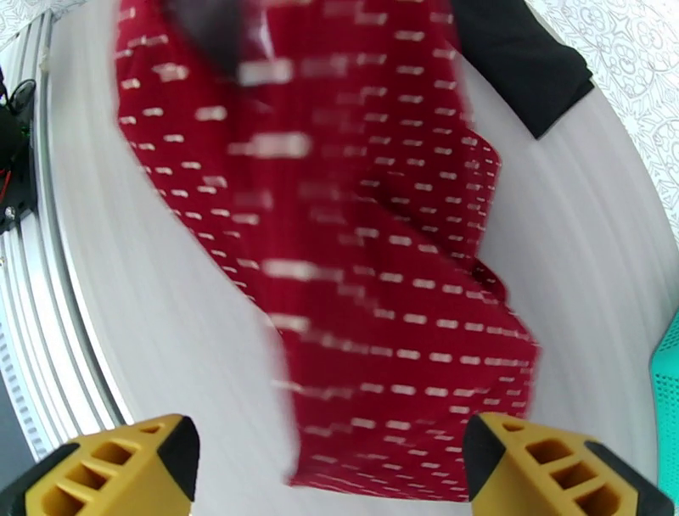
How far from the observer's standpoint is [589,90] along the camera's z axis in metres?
0.35

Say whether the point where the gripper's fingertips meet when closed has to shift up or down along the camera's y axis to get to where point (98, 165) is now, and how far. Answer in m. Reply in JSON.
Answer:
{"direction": "up", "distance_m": 0.138}

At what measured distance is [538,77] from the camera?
30.8cm

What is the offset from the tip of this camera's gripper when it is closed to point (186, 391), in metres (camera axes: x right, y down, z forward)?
(-0.115, 0.049, 0.151)

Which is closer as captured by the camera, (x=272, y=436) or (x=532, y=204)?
(x=272, y=436)

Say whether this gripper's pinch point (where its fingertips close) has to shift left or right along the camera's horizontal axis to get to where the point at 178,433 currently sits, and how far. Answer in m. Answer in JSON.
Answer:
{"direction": "left", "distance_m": 0.044}

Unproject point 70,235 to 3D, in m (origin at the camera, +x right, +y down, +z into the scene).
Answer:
(-0.239, -0.024, 0.251)

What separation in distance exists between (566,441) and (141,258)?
29.0cm

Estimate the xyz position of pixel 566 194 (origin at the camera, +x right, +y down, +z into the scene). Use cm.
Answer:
(24.4, -7.1, 31.1)

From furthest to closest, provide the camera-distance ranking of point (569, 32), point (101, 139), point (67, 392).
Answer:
point (569, 32)
point (101, 139)
point (67, 392)

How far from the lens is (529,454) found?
0.204 feet

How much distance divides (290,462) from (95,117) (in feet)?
1.20

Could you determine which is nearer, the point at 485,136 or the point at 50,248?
the point at 50,248

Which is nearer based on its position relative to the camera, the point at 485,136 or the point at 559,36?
the point at 485,136

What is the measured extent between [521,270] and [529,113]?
0.550 ft

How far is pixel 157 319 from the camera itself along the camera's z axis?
0.25m

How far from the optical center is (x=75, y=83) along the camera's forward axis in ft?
0.92

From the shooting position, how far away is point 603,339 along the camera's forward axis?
0.29m

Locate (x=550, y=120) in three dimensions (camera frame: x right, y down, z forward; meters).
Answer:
(0.229, -0.151, 0.304)

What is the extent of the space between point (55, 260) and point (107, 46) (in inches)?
10.36

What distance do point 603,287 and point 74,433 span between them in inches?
21.24

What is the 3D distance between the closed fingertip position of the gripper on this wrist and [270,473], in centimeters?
19.1

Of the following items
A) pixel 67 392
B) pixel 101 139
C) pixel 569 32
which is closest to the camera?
pixel 67 392

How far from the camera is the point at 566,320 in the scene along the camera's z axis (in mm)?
284

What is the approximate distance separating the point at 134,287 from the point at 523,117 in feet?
1.31

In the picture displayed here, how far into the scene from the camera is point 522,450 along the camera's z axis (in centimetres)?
6.5

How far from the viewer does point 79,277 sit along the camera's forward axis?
24.6 cm
